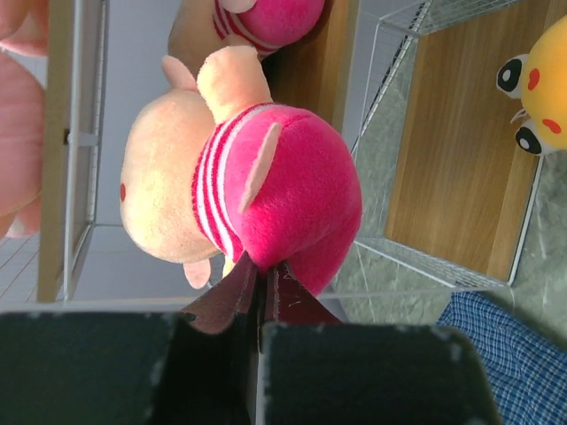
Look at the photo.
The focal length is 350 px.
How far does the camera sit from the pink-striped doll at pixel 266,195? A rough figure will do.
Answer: 12 centimeters.
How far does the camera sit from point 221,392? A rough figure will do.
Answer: 6 centimeters.
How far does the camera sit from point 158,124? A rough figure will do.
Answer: 18 centimeters.
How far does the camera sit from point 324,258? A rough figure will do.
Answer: 14 centimeters.
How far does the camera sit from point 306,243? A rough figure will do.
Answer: 13 centimeters.
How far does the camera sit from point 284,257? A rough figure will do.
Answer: 13 centimeters.
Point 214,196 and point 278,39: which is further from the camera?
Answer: Point 278,39.
